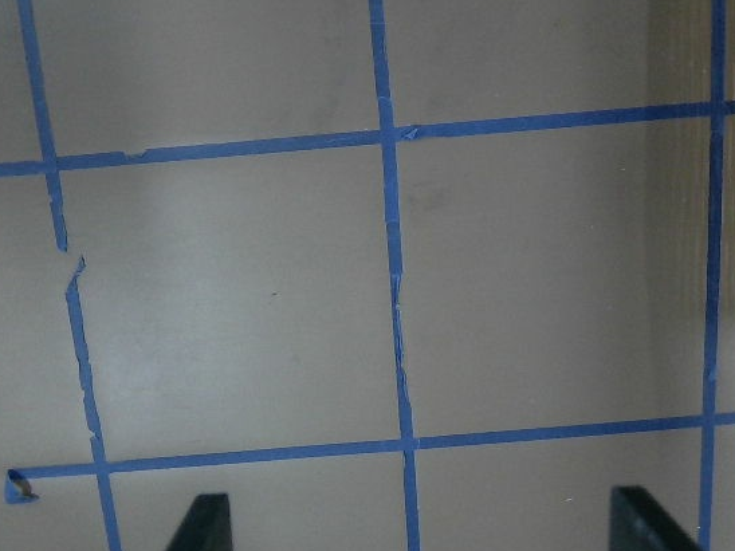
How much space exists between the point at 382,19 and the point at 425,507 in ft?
1.231

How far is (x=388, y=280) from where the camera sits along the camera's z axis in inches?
18.46

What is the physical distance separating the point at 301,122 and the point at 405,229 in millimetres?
108

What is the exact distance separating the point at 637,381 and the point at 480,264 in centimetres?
15.6

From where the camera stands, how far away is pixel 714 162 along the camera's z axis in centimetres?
45.3

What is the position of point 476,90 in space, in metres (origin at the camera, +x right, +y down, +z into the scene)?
(0.078, -0.132, 0.443)

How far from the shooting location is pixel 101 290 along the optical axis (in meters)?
0.469

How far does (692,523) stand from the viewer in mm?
508

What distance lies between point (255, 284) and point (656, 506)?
37.0 centimetres

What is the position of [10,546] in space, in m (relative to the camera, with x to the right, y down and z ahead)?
(-0.294, 0.223, 0.509)

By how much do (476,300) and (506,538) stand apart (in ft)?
0.666

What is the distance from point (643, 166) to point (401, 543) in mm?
351

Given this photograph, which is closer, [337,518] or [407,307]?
[407,307]

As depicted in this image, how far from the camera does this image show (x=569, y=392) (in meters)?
0.486

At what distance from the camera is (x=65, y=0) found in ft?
1.416

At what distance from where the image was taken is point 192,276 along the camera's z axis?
1.535 ft

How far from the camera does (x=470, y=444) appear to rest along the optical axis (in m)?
0.494

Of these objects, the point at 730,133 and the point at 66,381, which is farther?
the point at 66,381

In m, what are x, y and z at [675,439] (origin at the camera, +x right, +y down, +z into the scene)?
(0.245, 0.130, 0.494)

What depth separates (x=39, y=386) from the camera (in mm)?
483

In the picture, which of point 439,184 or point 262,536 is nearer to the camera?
point 439,184
